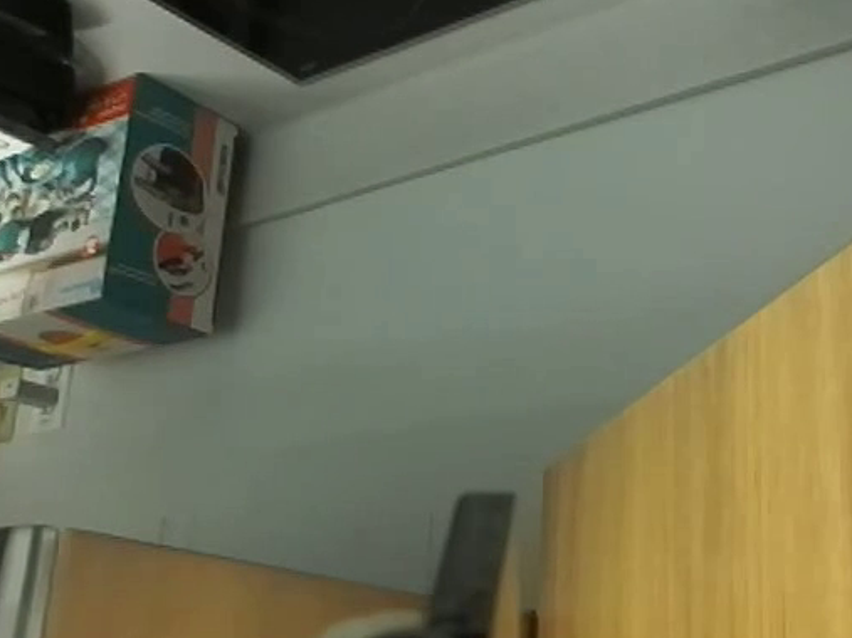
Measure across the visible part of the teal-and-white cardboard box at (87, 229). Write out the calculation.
Actual size ≈ 29.2 cm
Endpoints: (64, 363), (113, 85)
Size in pixels = √((113 − 64)² + (363 − 85)²) = 282 px
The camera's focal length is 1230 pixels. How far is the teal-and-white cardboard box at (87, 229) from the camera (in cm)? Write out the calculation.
Distance = focal length × actual size ÷ size in pixels = 1230 × 29.2 ÷ 282 = 127.4 cm
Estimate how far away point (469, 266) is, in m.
1.135
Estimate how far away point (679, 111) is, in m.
1.041
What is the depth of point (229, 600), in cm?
41.5
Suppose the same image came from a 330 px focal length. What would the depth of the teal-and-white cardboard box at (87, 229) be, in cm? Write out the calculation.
Distance = focal length × actual size ÷ size in pixels = 330 × 29.2 ÷ 282 = 34.2 cm
